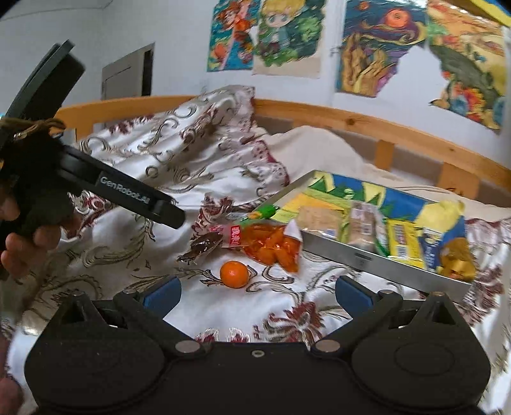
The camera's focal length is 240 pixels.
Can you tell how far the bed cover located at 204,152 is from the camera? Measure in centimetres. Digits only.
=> 53.9
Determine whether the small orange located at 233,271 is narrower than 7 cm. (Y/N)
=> Y
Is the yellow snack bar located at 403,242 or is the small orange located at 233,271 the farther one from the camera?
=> yellow snack bar
